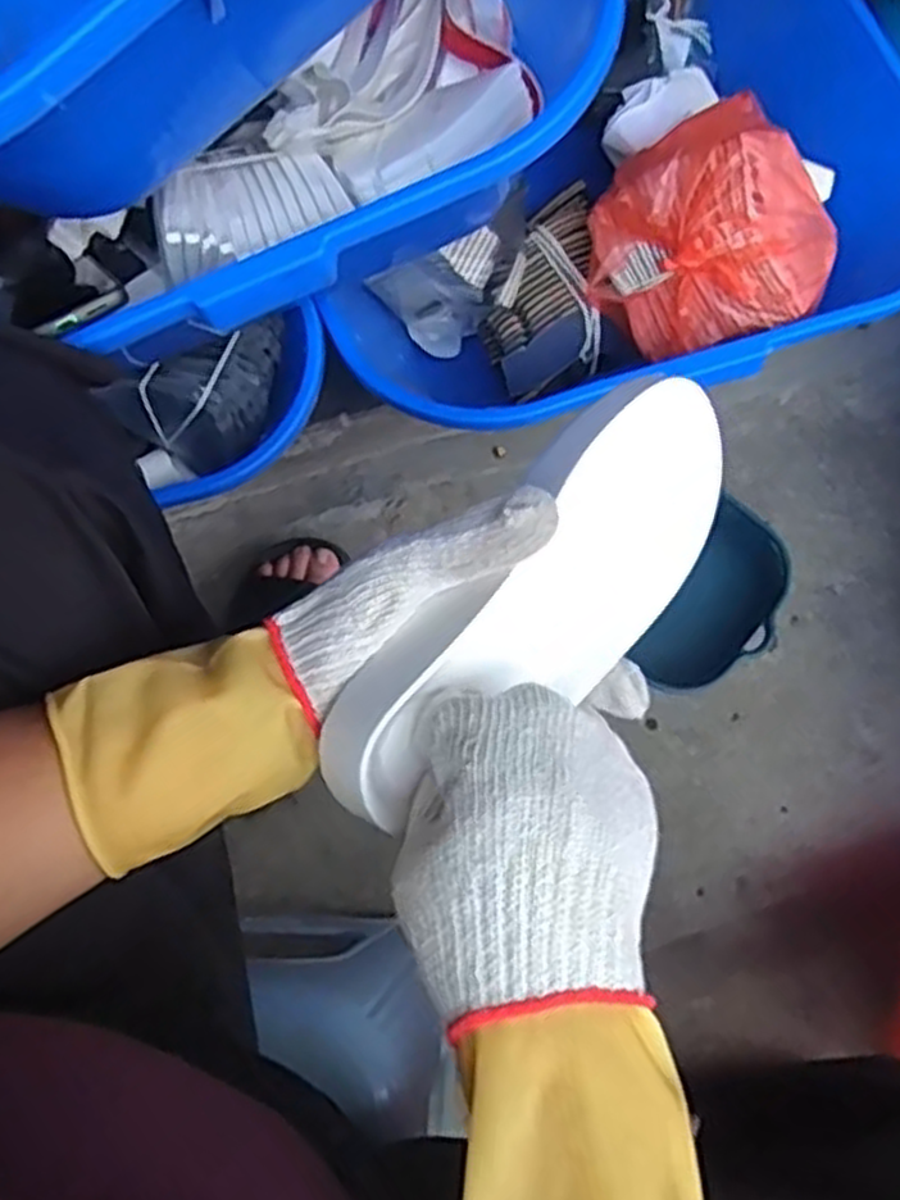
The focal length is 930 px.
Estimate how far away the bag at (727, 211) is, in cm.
73.2
